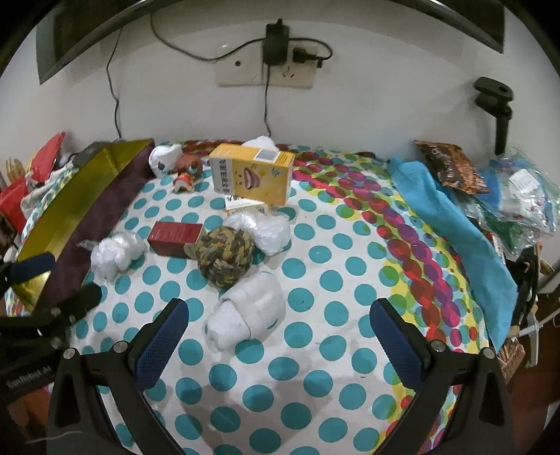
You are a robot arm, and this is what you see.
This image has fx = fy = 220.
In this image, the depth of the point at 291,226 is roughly 25.0 centimetres.
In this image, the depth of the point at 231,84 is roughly 30.2 centimetres.
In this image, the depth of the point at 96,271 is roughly 17.7 centimetres.
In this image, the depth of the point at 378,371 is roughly 14.7 centimetres.
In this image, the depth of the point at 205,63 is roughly 27.2 centimetres.
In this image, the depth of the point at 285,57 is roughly 23.0 centimetres.
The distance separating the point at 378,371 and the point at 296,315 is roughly 9.4 centimetres.
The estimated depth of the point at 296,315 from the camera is 18.4 centimetres.
